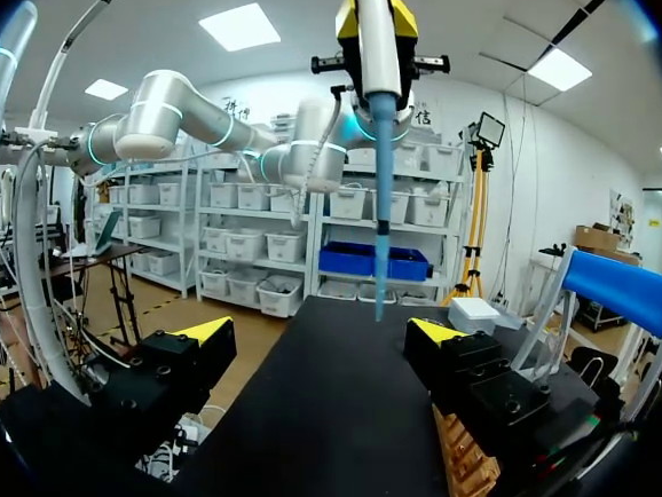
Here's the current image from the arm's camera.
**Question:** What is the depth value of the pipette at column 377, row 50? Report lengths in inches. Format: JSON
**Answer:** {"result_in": 4.4}

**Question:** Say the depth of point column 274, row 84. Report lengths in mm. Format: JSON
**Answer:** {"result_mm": 2258}

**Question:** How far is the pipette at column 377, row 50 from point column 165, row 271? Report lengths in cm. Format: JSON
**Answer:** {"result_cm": 302.2}

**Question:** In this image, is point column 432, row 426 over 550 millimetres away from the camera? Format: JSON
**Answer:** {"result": false}

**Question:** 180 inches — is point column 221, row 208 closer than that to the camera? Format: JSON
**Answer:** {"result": true}

